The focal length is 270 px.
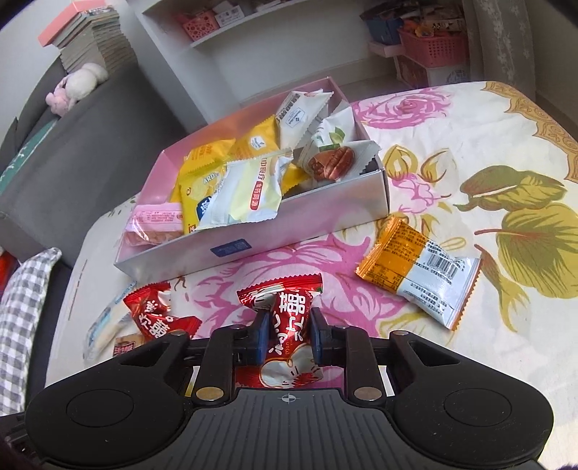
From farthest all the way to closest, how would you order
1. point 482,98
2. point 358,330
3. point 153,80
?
point 153,80 > point 482,98 > point 358,330

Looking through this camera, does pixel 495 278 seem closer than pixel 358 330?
No

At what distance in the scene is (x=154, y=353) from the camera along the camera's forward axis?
7.7 cm

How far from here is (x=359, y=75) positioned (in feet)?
3.121

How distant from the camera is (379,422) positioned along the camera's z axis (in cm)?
4.7

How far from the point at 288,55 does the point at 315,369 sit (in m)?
1.137

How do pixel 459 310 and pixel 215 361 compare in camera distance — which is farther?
pixel 459 310

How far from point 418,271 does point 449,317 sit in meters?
0.034

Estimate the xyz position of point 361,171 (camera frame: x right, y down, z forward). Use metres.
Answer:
(0.047, -0.052, 0.169)

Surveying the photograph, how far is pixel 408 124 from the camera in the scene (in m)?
0.241

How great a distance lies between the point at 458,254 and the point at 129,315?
0.288 metres

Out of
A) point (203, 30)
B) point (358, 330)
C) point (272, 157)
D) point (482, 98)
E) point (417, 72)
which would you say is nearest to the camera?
point (358, 330)

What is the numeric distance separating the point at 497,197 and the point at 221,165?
237mm

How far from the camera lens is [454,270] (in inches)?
5.50

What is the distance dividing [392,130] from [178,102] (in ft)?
3.345

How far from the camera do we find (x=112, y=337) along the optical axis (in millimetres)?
228

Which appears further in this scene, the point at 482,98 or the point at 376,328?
the point at 482,98

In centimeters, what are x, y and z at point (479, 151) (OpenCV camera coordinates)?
(17.3, -9.0, 18.9)

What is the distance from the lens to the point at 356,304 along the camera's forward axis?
0.542 ft

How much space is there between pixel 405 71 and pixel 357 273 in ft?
3.338

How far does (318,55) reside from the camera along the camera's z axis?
889 mm

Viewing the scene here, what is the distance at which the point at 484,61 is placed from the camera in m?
0.436

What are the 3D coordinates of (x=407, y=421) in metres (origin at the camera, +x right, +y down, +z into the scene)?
(0.025, 0.037, 0.045)
